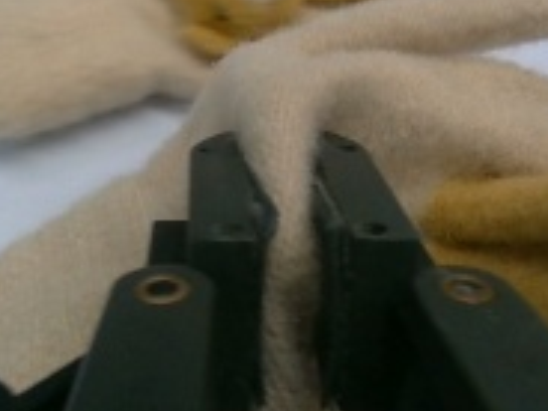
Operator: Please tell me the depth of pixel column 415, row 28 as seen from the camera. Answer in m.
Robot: 0.134 m.
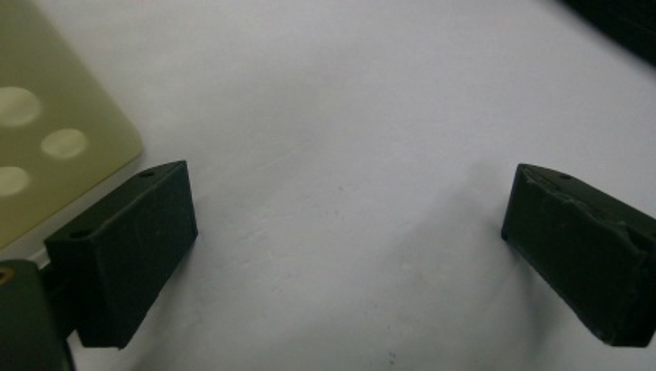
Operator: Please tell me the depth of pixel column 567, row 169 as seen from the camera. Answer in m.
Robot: 0.109 m.
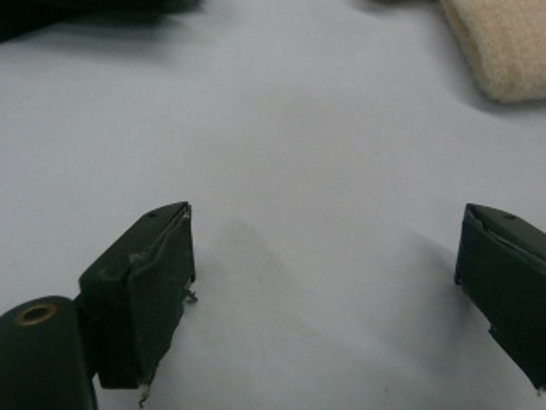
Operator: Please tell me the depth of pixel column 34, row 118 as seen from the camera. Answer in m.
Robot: 0.137 m.
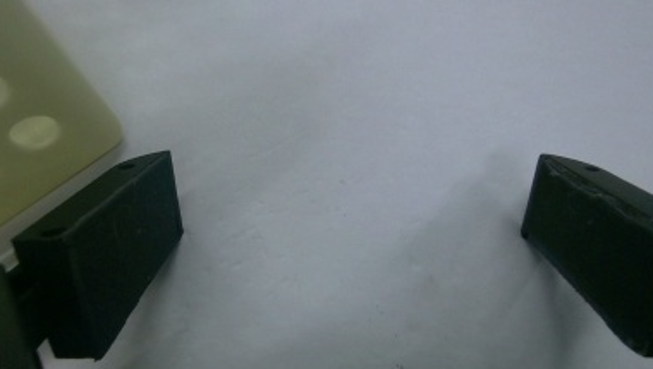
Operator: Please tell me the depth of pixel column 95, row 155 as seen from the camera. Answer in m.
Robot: 0.104 m.
